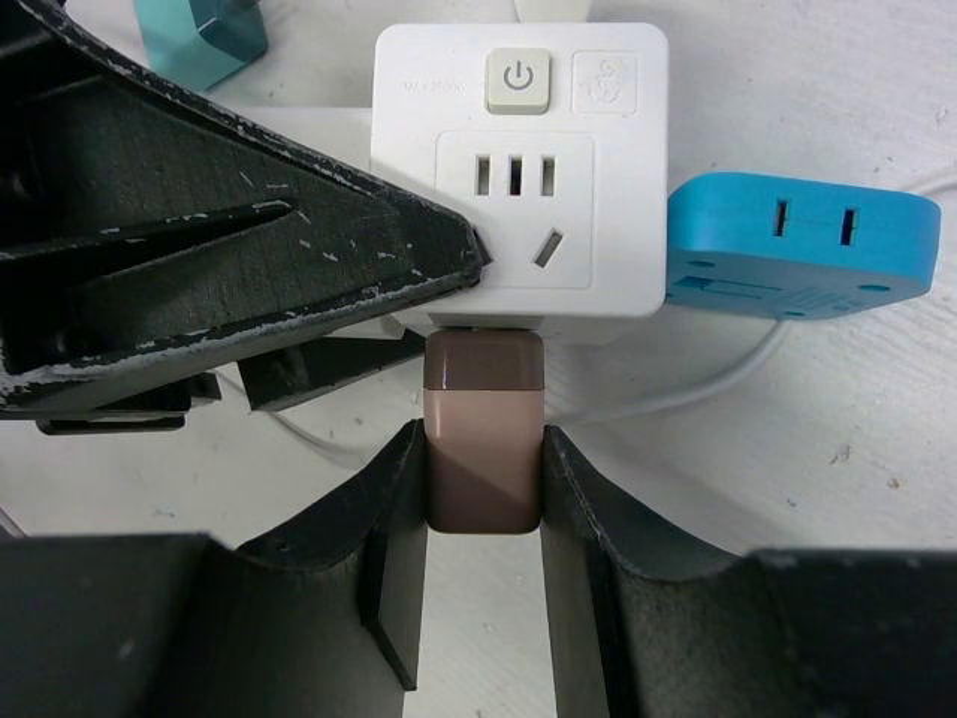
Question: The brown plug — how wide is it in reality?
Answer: 1.0 inches.

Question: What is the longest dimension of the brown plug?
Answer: 1.7 inches.

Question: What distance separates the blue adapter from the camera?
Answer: 4.5 inches.

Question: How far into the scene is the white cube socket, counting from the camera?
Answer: 4.5 inches.

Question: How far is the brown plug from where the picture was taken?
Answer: 5.0 inches.

